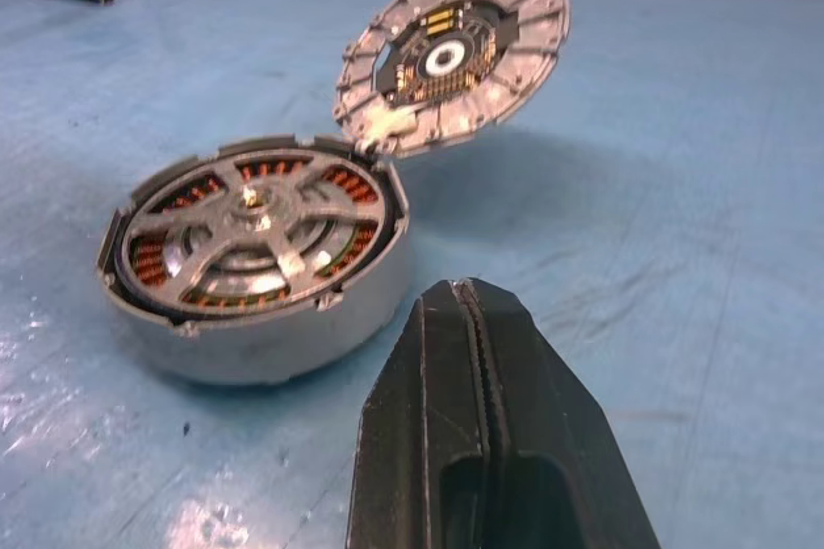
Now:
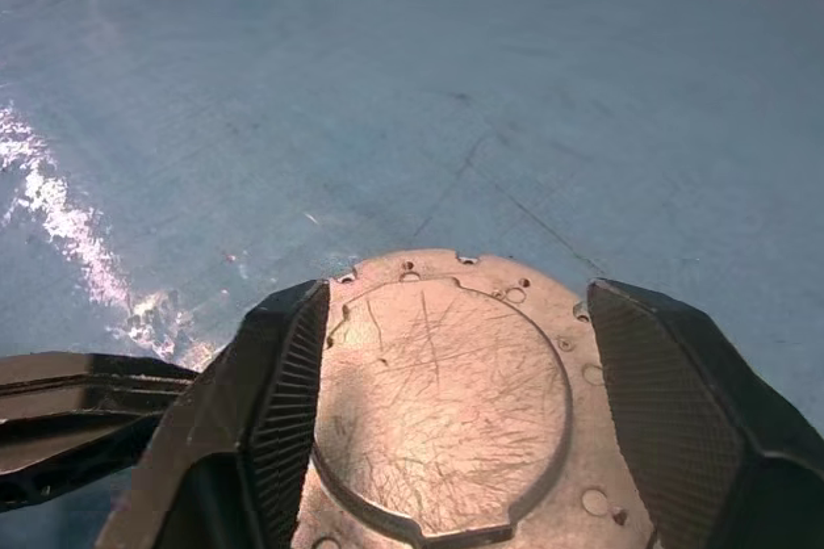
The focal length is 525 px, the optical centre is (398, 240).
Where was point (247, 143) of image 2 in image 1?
[88, 129]
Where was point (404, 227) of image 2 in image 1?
hidden
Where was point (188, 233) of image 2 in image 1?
[33, 196]
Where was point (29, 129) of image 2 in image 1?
out of view
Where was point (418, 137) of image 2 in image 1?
[240, 103]
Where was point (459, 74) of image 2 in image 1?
[277, 59]
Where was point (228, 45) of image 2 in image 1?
[68, 65]
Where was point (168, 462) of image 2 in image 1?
on the gripper
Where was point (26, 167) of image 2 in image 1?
out of view
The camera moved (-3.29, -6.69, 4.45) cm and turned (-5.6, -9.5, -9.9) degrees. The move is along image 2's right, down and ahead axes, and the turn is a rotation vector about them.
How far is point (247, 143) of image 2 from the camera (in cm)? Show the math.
In image 1: (88, 129)
Lens distortion: small
Corrected for the turn = (88, 129) rotated by (5.6, 9.5, 9.9) degrees = (215, 42)
Shift in y = 42 − 143 = -101 px
Pixels from centre = 42 − 240 = -198 px
Depth = (focal length × move down − pixels from centre × move ahead) ÷ shift = (525 × (-6.69) − (-198) × 4.45) ÷ (-101) = (-3512.25 − (-881.1)) ÷ (-101) = -2631.15 ÷ (-101) = 26.1 cm
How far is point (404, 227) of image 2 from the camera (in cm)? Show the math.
In image 1: hidden, so can't triangulate
Depth by eye ≈ 20.8 cm
